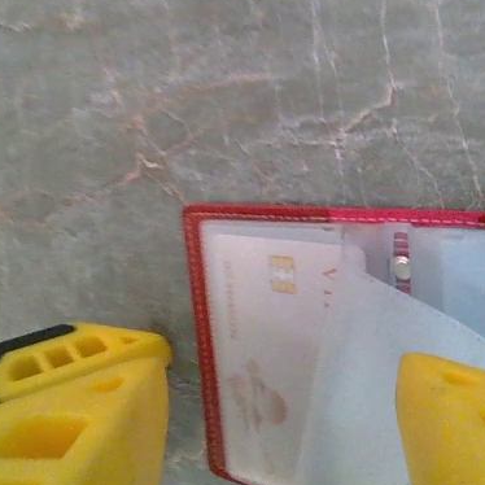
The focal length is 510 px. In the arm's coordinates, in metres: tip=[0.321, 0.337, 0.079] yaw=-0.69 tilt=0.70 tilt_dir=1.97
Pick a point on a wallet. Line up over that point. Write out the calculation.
Wallet: pixel (314, 297)
Going straight down, the gripper lands at: (393, 297)
Gap right in the picture ≈ -0.026 m
Gap up in the picture ≈ -0.006 m
Picture right, in the arm's axes = (cos(yaw), sin(yaw)) = (cos(-0.69), sin(-0.69)) = (0.771, -0.637)
Picture up, in the arm's axes = (-sin(yaw), cos(yaw)) = (0.637, 0.771)
Move = gap right × picture right + gap up × picture up = -0.026 × (0.771, -0.637) + (-0.006) × (0.637, 0.771) = (-0.024, 0.012) m
Target = tip + move = (0.321, 0.337) + (-0.024, 0.012) = (0.297, 0.349) m
Length of the move = √((-0.024)² + 0.012²) = 0.027 m
Lined up before moving (within 0.02 m)? 0.027 ≥ 0.02, so no
